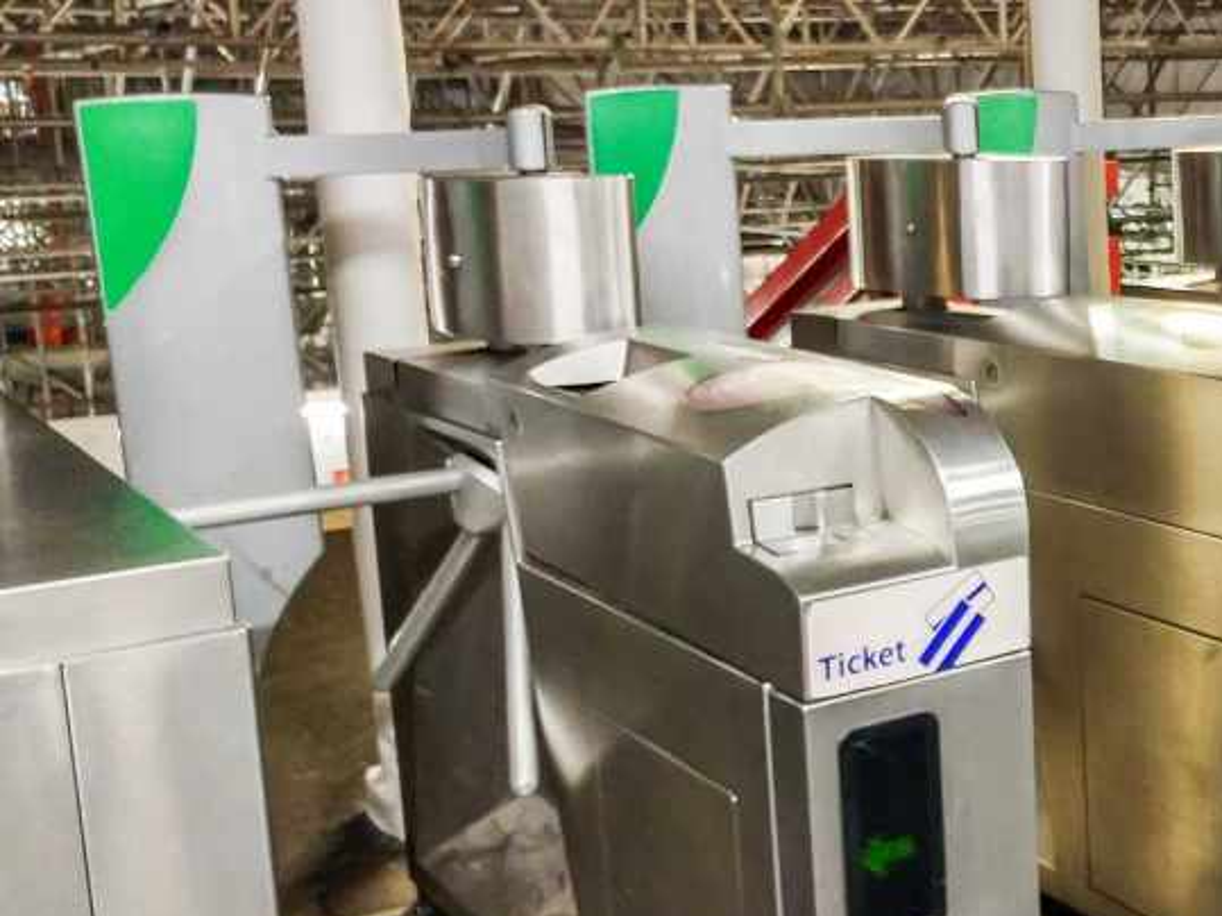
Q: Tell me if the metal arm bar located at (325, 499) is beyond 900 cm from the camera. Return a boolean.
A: False
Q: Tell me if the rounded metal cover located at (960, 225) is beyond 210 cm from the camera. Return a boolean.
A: True
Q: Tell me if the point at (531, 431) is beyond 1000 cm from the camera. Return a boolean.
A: False
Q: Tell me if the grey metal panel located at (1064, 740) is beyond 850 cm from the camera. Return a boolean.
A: False
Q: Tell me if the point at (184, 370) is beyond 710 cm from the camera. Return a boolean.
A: False
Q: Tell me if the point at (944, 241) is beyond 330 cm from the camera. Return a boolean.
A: True
